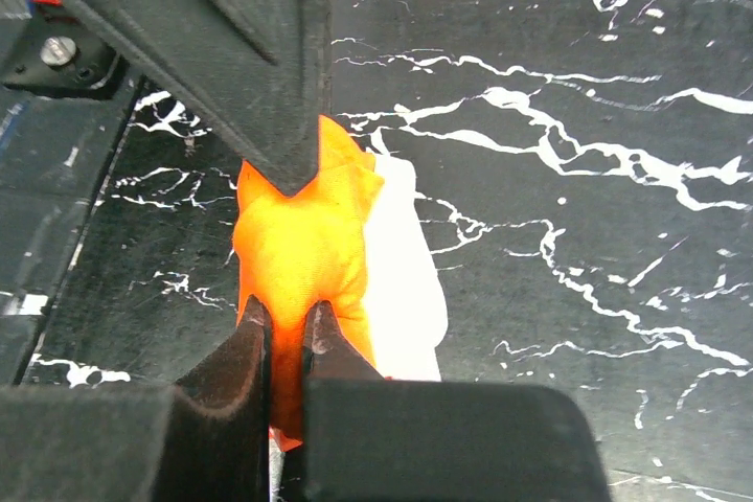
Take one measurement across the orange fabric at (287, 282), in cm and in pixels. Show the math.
Actual size: about 4.0 cm
Endpoints: (239, 280), (365, 286)
Apparent size = sqrt((365 - 239)^2 + (286 - 280)^2) = 126 px
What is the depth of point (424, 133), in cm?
21.0
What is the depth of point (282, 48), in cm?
10.8
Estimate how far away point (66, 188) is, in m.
0.224
